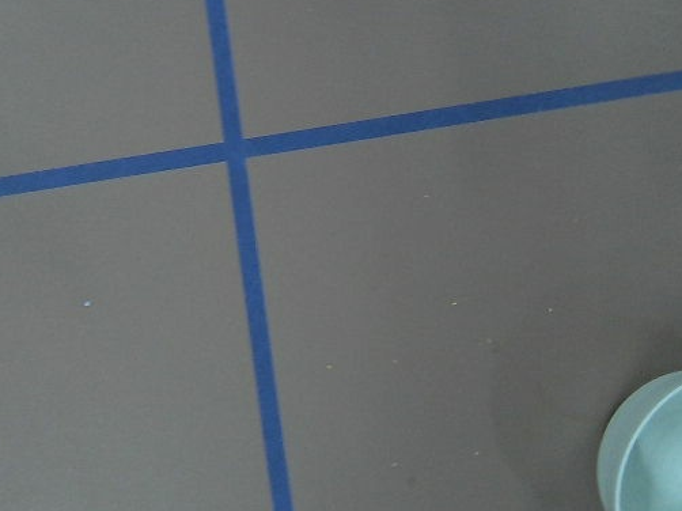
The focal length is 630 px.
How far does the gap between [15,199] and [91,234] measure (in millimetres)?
45

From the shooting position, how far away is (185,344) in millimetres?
330

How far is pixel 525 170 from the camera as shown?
0.34m

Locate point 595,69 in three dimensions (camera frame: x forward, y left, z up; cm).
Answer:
(33.8, -13.4, 9.8)

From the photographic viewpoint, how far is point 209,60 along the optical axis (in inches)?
12.92

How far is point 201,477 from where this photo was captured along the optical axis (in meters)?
0.33

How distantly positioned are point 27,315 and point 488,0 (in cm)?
29.6

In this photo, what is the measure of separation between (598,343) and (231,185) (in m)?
0.21

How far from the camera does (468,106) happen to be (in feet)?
1.10

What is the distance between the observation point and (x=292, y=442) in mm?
334

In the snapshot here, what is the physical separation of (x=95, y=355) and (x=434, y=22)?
9.89 inches

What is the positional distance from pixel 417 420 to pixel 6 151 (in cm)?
26.0

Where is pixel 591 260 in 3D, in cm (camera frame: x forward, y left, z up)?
(33.9, -13.1, -0.2)

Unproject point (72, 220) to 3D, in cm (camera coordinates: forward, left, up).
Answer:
(32.6, 14.2, 1.8)

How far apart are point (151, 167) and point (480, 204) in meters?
0.17

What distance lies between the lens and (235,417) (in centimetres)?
33.3

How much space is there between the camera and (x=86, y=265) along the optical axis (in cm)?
32.7

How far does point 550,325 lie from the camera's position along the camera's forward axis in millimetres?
339
